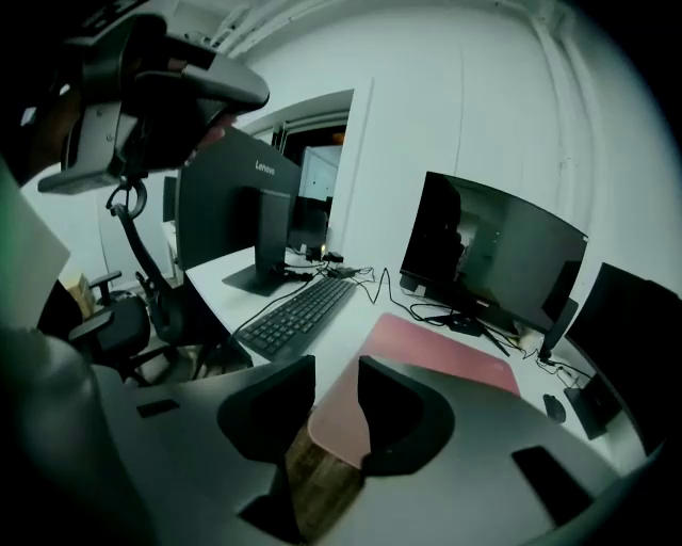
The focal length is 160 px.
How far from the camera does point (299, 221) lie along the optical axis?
0.86m

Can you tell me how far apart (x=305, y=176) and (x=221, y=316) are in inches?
50.89

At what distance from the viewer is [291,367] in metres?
0.08

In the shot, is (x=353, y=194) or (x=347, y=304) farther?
(x=353, y=194)

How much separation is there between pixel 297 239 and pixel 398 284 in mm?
598

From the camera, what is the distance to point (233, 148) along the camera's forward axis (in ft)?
0.89

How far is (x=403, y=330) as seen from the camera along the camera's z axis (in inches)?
16.20

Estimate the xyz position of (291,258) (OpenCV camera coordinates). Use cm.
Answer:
(-23.6, -8.7, 78.2)

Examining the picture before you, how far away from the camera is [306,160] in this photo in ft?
3.87

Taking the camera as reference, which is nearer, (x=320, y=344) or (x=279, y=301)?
(x=320, y=344)

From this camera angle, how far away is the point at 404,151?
1.980ft

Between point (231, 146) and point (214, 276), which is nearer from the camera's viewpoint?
point (231, 146)

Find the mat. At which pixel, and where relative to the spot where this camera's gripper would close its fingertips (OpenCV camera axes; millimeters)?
[442,358], offset (257, 146, 217)

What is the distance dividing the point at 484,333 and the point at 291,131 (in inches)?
70.95

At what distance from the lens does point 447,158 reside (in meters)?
0.53

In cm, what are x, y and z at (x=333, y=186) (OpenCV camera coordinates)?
(-4.3, -67.0, 110.5)

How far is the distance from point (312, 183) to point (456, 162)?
1028 millimetres

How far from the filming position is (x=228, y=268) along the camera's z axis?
562 millimetres
